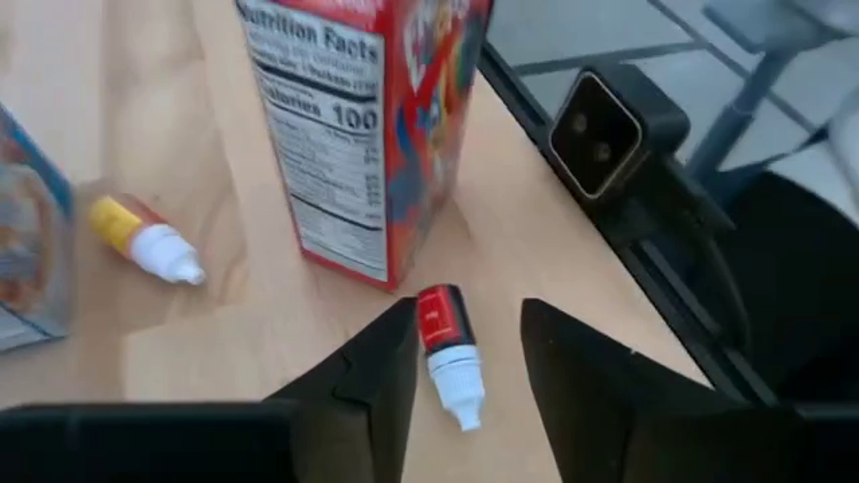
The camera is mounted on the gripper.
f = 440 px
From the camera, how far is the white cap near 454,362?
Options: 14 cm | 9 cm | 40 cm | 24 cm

14 cm

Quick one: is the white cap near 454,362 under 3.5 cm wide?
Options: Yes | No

Yes

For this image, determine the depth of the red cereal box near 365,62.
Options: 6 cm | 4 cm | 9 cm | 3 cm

9 cm

